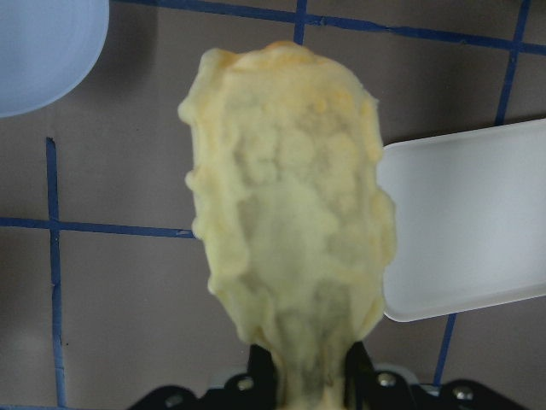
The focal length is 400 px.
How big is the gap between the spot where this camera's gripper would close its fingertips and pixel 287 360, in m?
0.042

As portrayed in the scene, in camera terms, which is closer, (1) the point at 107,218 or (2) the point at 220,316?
(1) the point at 107,218

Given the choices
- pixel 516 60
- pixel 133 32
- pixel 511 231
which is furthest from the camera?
pixel 511 231

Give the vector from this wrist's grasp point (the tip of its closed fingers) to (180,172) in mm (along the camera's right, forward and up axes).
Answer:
(-114, 268, 92)

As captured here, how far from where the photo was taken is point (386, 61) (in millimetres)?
417

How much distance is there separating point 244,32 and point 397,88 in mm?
171

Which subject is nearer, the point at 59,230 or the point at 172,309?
the point at 59,230

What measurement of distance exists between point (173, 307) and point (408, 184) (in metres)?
0.307

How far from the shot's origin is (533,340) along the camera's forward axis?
0.525 metres

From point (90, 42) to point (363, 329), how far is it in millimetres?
382

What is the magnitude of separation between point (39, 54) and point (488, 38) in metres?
0.459

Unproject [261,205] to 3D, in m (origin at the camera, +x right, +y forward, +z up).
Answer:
(-0.004, 0.119, 0.000)

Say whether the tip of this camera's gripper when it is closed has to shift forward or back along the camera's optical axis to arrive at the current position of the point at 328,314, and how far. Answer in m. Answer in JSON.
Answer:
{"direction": "back", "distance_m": 0.040}

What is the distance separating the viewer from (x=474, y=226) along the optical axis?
1.550ft

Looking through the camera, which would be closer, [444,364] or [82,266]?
[82,266]

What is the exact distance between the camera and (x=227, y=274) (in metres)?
0.121

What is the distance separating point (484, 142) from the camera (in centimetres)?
44.6

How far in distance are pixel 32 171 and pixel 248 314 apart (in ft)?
1.277

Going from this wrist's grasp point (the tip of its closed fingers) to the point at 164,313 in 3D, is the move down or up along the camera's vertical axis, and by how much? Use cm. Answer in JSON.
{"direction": "down", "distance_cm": 7.1}

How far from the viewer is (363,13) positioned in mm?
404

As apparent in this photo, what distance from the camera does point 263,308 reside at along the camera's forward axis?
0.121 meters

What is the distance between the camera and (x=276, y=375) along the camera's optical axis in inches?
4.77

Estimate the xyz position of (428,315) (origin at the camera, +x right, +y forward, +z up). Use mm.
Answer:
(191, 493, -137)

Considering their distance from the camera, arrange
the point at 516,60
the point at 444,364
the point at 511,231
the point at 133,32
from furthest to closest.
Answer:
the point at 444,364
the point at 511,231
the point at 516,60
the point at 133,32

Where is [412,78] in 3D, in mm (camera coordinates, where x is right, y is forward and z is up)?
(147, 424, 135)

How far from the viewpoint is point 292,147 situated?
11.8cm

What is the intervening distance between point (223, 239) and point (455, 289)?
0.452 meters
